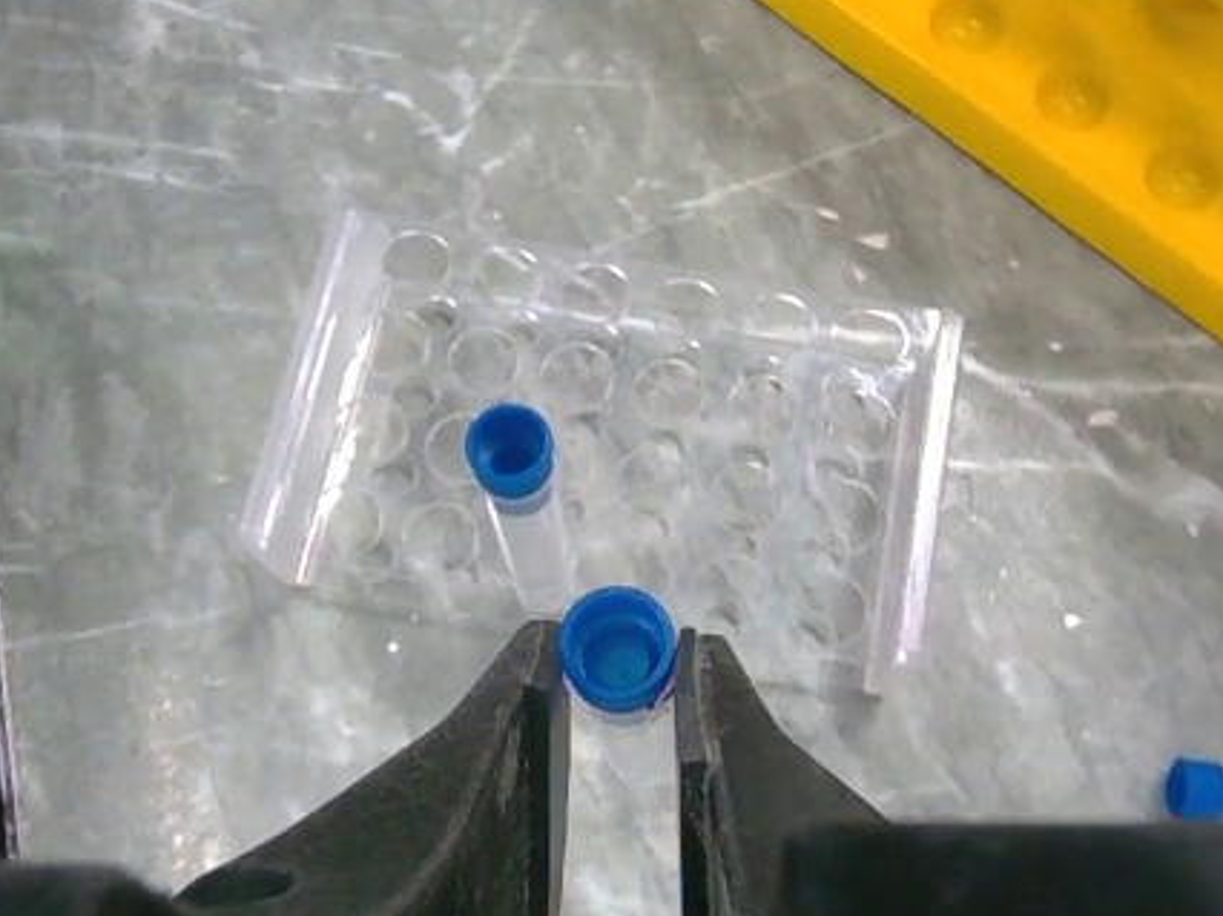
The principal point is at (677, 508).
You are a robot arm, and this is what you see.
Input: how far is the blue-capped vial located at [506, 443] from the camera along each axis (x right, y down, z forward)? give three numbers in cm.
Output: (-2.6, -1.0, 19.2)
